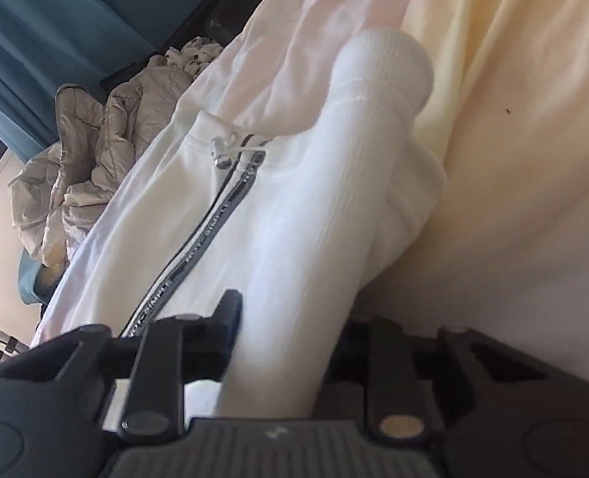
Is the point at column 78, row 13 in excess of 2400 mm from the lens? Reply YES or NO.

NO

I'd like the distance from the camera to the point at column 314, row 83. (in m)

I'd estimate 0.261 m.

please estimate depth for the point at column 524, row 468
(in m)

The camera is 0.047 m from the point at column 524, row 468.

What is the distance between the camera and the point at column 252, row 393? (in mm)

89 mm or so.

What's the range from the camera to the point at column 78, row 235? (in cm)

About 90.8 cm from the camera.

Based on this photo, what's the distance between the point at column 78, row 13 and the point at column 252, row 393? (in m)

It's about 1.513 m.

